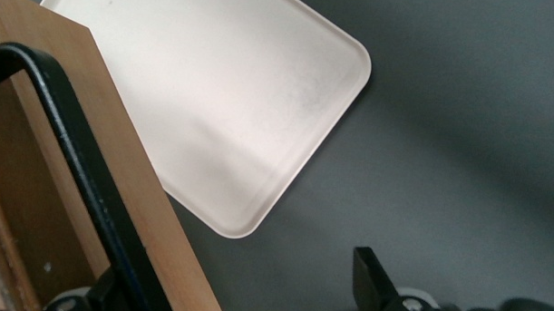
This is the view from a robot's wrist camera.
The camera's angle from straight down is 7 degrees.
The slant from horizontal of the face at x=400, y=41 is 0 degrees.
